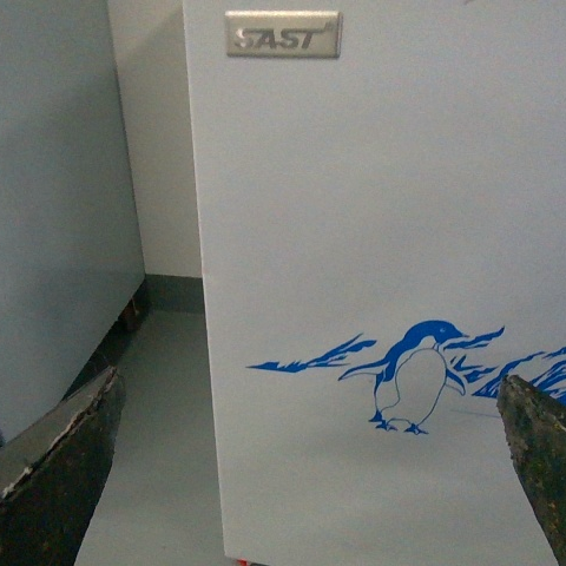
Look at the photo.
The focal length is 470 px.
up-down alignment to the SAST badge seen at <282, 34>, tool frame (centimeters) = 6.1 up
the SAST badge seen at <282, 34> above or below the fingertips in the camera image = above
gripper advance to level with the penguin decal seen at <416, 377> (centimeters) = 23.1
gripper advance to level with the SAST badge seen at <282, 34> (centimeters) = 24.3
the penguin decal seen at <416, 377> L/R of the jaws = right
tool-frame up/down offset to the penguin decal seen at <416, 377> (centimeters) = 19.6 down
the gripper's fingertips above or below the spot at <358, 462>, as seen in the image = above
